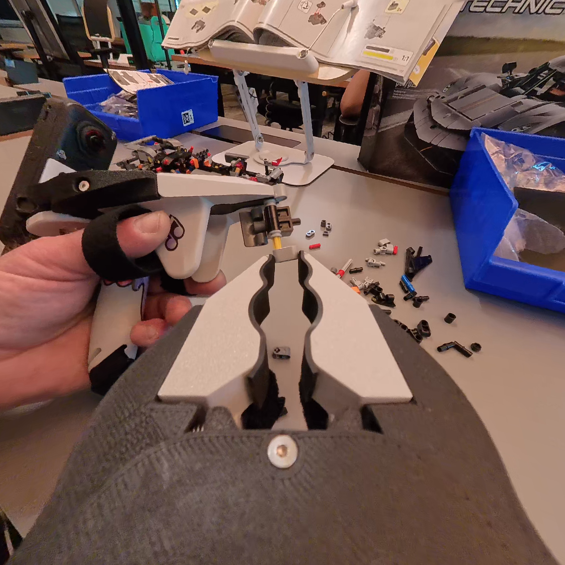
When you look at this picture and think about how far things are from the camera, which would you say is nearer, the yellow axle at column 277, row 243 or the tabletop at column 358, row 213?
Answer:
I'd say the yellow axle.
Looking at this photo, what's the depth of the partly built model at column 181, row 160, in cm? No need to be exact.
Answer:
Roughly 40 centimetres.
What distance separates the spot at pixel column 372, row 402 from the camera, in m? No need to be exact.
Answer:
Depth: 0.06 metres.
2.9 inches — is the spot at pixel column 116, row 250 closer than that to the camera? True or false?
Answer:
false
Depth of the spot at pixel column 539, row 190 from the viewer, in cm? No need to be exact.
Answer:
Estimated at 36 centimetres.
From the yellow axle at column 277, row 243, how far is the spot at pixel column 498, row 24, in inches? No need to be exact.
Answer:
I'd say 18 inches.
